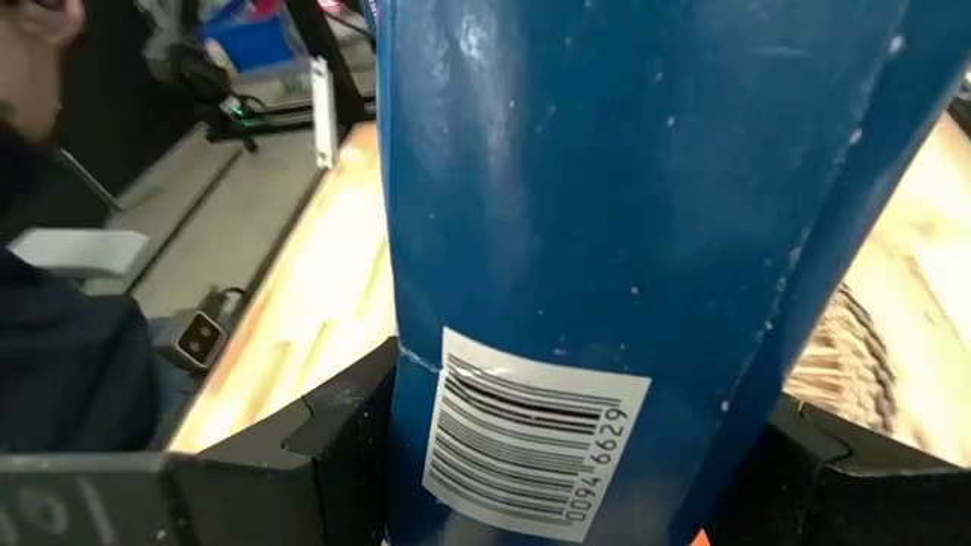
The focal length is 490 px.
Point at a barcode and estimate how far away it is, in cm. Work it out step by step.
Pixel: (530, 446)
Opposite edges: (433, 418), (617, 463)
Size in the image = √((617 - 433)² + (463 - 418)²) = 189 px
Real size ≈ 2.6 cm
Distance = focal length × real size / size in the image = 490 × 2.6 / 189 = 6.7 cm
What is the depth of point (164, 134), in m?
3.055
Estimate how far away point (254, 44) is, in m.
2.476
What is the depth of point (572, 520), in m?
0.070
